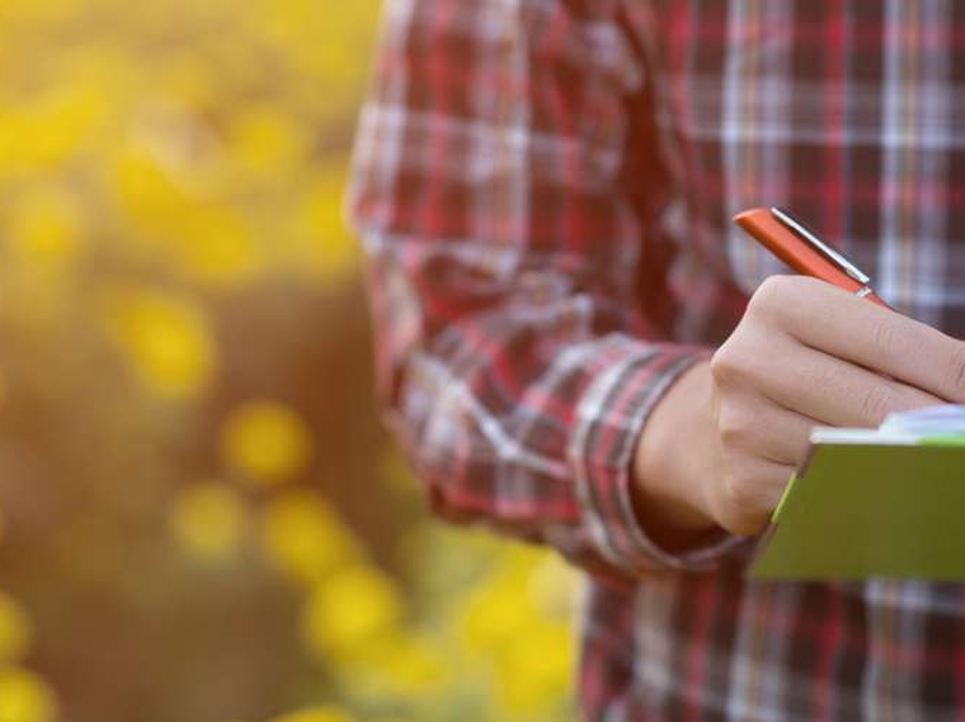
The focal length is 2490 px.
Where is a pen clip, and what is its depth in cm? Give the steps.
Position in the image: (820, 245)
Edges: (771, 210), (867, 282)
Size in the image = √((867 − 771)² + (282 − 210)²) = 120 px
True size ≈ 4.3 cm
Distance from the camera = focal length × true size ÷ size in the image = 2490 × 4.3 ÷ 120 = 89.2 cm
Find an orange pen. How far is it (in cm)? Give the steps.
Position in the image: (804, 251)
Edges: (743, 211), (891, 308)
Size in the image = √((891 − 743)² + (308 − 211)²) = 177 px
True size ≈ 6.3 cm
Distance from the camera = focal length × true size ÷ size in the image = 2490 × 6.3 ÷ 177 = 88.6 cm
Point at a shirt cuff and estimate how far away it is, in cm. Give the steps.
Position in the image: (616, 447)
Edges: (622, 342), (639, 570)
Size in the image = √((639 − 622)² + (570 − 342)²) = 229 px
True size ≈ 9.6 cm
Distance from the camera = focal length × true size ÷ size in the image = 2490 × 9.6 ÷ 229 = 104.4 cm
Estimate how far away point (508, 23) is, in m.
1.146
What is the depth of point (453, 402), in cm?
112.3
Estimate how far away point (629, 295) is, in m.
1.178
